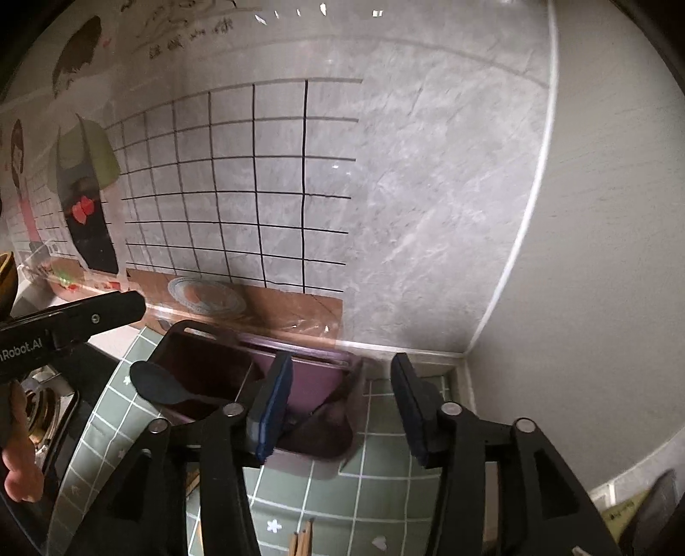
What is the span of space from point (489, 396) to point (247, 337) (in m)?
0.232

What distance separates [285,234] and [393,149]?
0.114 m

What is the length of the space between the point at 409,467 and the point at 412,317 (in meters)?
0.157

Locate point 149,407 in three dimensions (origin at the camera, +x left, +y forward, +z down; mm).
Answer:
(245, 245, 149)

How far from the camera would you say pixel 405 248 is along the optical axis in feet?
0.698

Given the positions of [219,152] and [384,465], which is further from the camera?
[384,465]

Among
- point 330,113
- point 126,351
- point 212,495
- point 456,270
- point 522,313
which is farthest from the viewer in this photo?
point 126,351

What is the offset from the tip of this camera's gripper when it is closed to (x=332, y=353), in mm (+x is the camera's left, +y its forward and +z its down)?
(8, 88, 17)

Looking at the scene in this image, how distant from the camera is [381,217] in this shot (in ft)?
0.656

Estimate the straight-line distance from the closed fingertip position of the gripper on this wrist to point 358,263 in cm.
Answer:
11.7

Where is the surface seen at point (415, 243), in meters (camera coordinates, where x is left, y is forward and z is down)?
(-0.061, 0.209, -0.038)

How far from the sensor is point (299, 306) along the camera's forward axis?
10.54 inches

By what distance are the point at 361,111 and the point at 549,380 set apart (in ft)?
0.728

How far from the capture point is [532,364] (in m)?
0.150

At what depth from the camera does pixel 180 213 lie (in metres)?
0.220

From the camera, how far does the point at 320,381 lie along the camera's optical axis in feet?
0.701

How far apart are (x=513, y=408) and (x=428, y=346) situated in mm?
129

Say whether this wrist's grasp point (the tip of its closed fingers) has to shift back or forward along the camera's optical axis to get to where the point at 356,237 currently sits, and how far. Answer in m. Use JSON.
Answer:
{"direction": "forward", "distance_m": 0.085}

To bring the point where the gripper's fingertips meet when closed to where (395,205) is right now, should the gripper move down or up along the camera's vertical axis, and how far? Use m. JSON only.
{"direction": "up", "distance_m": 0.101}

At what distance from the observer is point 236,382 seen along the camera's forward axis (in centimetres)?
23.7

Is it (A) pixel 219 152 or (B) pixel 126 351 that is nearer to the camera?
(A) pixel 219 152

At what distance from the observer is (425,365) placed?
0.926 feet

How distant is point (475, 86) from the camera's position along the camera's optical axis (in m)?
0.124

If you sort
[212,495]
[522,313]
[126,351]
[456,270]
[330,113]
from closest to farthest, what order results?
[212,495] < [330,113] < [522,313] < [456,270] < [126,351]

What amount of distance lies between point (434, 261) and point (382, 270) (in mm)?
46

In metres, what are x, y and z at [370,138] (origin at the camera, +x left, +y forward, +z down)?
(-0.020, 0.163, -0.107)

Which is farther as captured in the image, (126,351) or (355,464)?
(126,351)
